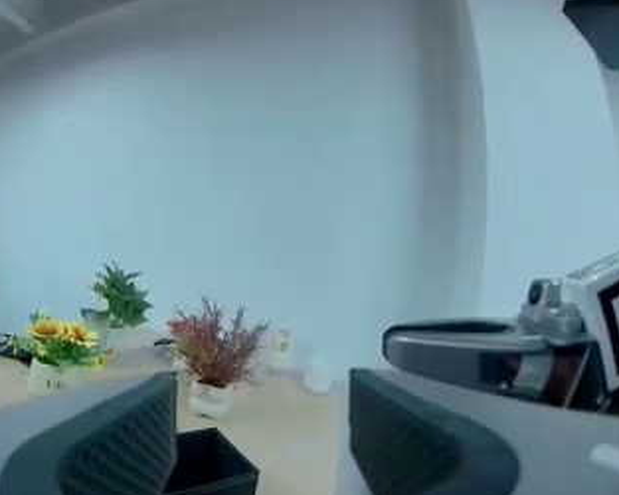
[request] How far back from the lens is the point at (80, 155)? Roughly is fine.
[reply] About 146 cm.
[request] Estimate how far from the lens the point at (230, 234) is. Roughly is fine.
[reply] About 125 cm.
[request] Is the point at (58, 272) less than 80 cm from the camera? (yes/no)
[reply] No.
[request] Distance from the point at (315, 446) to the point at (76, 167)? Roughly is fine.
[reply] About 192 cm.
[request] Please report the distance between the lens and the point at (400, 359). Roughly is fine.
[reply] About 17 cm.
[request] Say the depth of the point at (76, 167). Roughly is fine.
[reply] About 145 cm.
